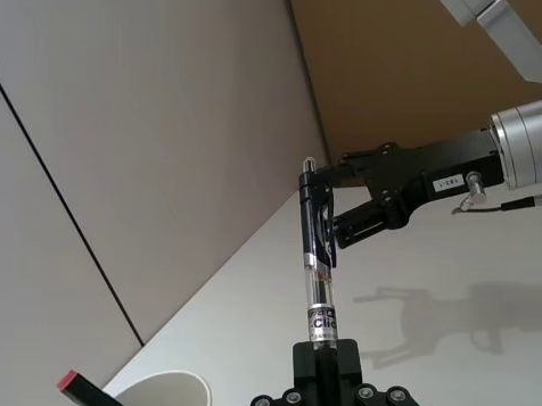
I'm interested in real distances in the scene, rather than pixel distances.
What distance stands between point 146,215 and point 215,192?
0.444 ft

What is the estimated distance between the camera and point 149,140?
23.26 inches

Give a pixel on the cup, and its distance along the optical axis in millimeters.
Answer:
(182,405), 331 millimeters

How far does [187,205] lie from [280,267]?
0.523ft

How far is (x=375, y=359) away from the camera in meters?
0.435

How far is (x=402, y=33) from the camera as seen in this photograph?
0.741m

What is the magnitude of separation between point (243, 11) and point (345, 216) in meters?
0.544

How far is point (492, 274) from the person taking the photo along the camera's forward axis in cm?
51.5

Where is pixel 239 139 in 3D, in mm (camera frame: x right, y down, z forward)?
(-50, -104, 739)

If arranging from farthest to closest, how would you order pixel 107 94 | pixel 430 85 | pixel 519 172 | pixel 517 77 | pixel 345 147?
pixel 345 147
pixel 430 85
pixel 517 77
pixel 107 94
pixel 519 172

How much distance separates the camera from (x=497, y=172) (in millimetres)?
312

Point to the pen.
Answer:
(317, 268)

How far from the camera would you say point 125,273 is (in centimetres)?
55.9

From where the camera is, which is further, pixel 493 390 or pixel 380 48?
pixel 380 48

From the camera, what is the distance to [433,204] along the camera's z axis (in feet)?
2.344

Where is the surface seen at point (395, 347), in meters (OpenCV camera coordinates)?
(0.126, 0.146, 0.443)

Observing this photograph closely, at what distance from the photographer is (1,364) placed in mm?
441

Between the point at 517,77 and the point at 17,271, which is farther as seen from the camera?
the point at 517,77

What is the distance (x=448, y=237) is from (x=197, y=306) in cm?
35.8
